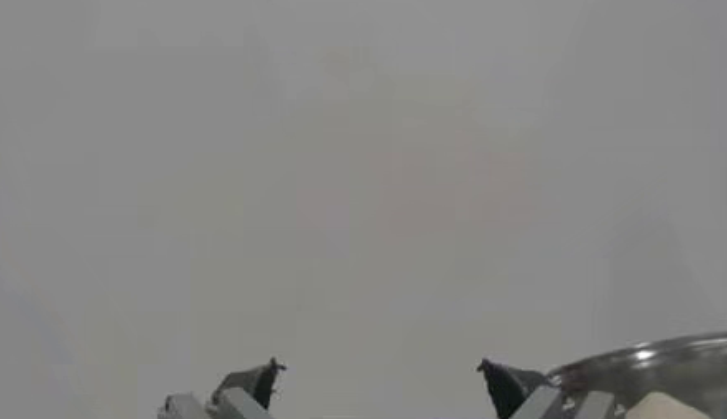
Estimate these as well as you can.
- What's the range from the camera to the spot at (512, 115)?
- About 68.2 centimetres from the camera.
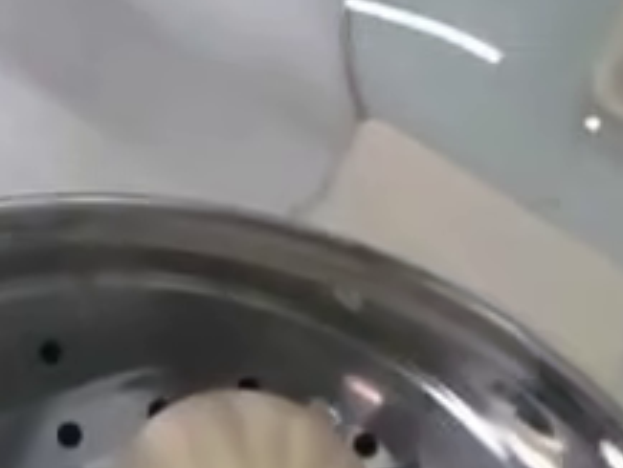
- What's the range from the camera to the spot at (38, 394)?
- About 24.3 centimetres from the camera.
